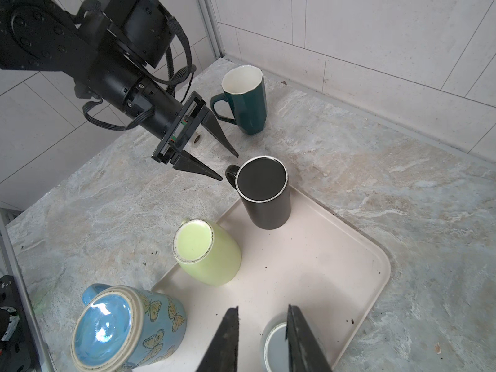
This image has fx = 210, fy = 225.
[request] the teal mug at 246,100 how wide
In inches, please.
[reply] 3.9 inches.
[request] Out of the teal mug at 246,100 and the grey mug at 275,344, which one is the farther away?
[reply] The teal mug.
